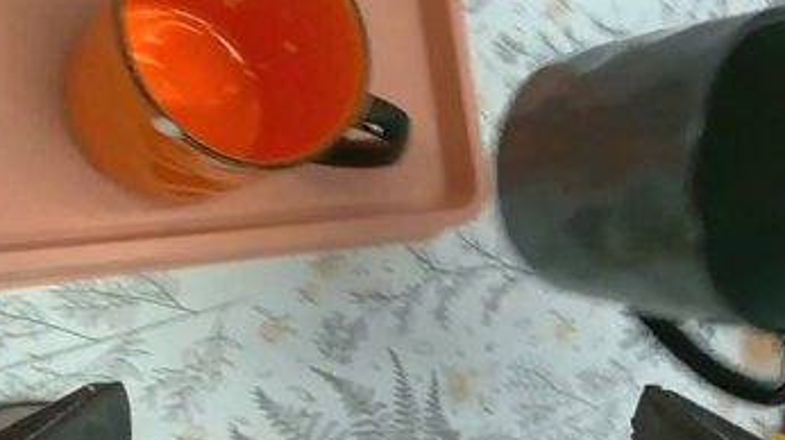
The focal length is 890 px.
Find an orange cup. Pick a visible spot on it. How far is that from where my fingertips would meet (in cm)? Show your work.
Where the fingertips would meet: at (382, 406), depth ≈ 14.9 cm
Orange cup: at (228, 41), depth ≈ 36.3 cm
Forward = object depth - fingertip depth = 36.3 - 14.9 = 21.4 cm
Right of the fingertips ≈ -6.5 cm
Down from the fingertips ≈ -12.3 cm
Straight-line distance = √(forward² + right² + down²) = √(21.4² + (-6.5)² + (-12.3)²) = 25.5 cm
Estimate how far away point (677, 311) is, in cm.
25.5
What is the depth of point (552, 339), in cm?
49.3
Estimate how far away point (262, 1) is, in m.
0.33
